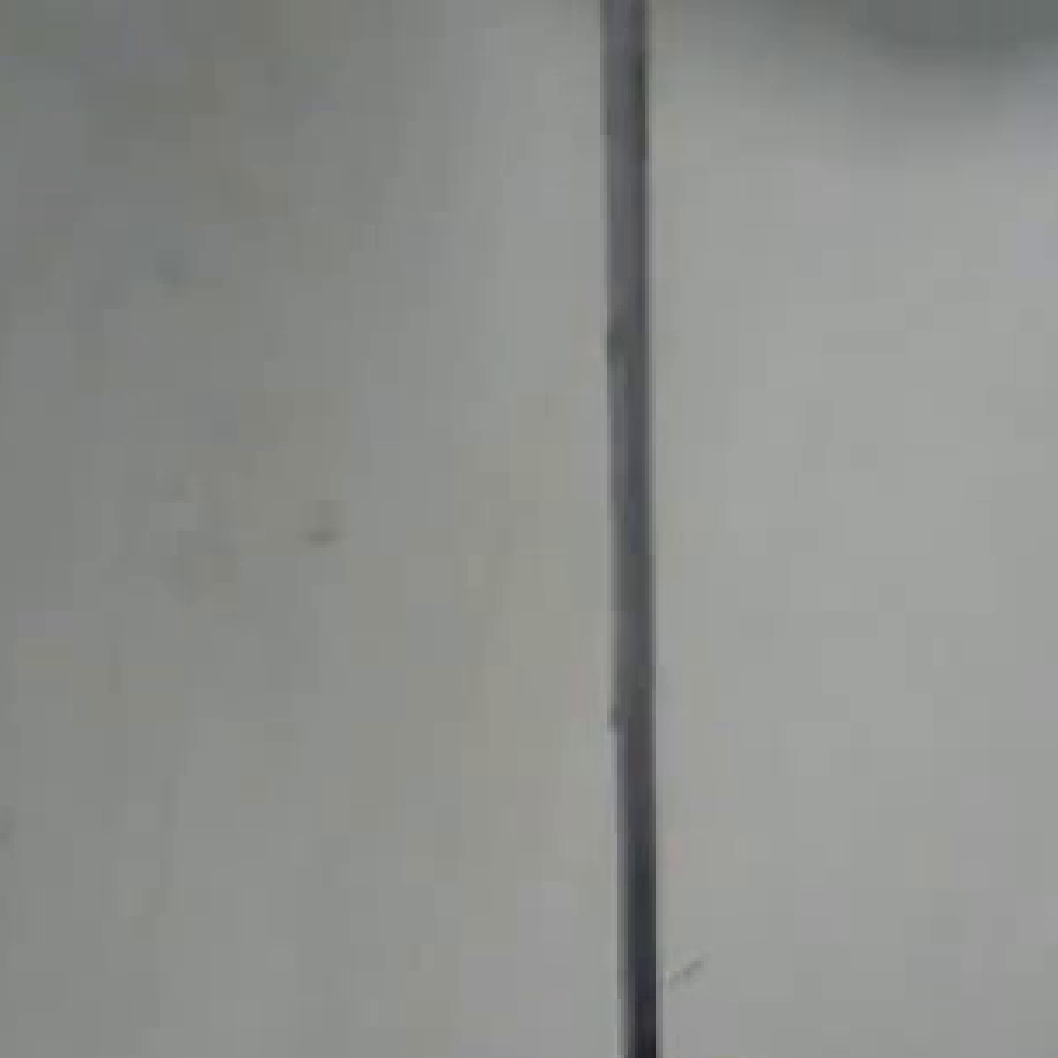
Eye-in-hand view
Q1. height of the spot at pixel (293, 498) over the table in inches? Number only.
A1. 0.0

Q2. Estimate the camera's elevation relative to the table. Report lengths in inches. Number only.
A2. 7.1

